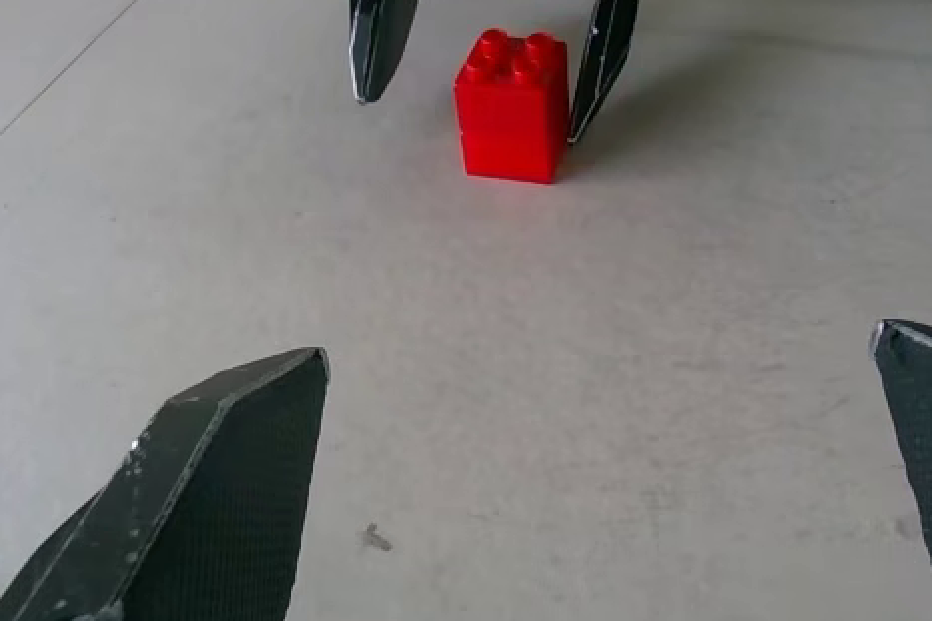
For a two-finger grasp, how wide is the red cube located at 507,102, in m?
roughly 0.037 meters
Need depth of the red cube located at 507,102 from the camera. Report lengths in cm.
roughly 24.6 centimeters
